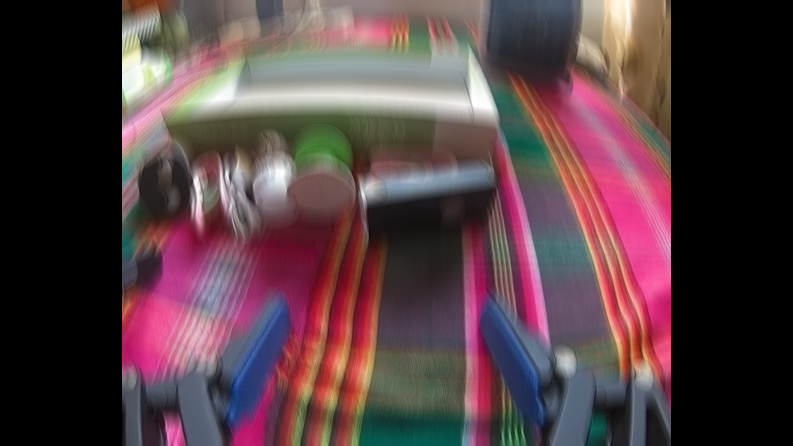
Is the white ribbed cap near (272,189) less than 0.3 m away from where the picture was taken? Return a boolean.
True
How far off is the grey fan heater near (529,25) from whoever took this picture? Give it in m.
0.25 m.
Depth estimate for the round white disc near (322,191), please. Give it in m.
0.14 m.
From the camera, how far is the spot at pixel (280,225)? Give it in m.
0.15 m.
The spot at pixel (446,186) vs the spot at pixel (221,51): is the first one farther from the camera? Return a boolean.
False
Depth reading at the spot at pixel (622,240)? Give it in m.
0.15 m.
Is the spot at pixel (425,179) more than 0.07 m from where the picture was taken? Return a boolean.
True
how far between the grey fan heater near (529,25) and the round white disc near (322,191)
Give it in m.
0.29 m.
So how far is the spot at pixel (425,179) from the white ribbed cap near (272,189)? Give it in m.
0.07 m.
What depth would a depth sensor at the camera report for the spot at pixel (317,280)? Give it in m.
0.13 m.
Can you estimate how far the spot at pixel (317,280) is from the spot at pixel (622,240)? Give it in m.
0.18 m.
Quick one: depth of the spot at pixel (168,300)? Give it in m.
0.11 m.
